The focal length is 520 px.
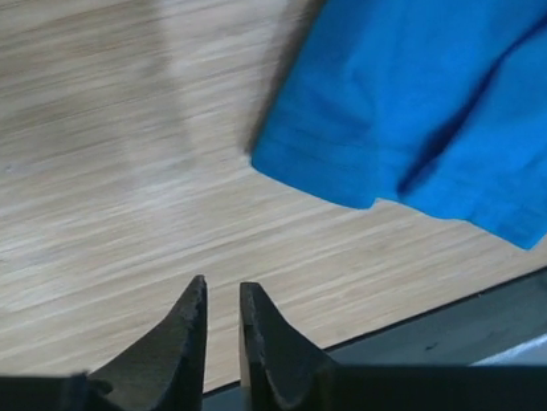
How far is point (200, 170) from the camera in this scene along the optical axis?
0.607 feet

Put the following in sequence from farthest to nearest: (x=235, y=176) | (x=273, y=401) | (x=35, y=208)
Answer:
(x=235, y=176), (x=35, y=208), (x=273, y=401)

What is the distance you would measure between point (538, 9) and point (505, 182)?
3.50 inches

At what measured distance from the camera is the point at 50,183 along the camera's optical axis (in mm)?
164

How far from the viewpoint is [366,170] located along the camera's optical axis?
0.173m

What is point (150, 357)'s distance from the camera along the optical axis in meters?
0.086

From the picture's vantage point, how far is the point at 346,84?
0.156 metres

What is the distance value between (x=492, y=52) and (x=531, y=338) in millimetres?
319

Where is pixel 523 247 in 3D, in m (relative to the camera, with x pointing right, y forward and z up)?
(0.132, 0.282, -0.022)

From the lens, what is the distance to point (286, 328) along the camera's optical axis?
103 mm

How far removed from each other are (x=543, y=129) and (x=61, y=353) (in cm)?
23.7

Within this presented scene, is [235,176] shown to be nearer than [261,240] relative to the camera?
Yes

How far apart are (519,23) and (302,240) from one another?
0.119 m

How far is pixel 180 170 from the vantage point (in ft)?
0.596

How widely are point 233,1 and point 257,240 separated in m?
0.106

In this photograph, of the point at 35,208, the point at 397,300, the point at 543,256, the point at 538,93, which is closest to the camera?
the point at 35,208

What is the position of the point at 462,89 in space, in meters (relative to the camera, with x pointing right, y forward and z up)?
(0.071, 0.202, 0.044)

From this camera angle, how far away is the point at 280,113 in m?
0.169

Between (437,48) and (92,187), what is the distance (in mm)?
127

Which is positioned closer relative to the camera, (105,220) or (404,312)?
(105,220)

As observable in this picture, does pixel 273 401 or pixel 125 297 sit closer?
pixel 273 401

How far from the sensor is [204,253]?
0.712 ft

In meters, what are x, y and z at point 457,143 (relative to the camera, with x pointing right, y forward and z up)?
(0.072, 0.209, 0.024)
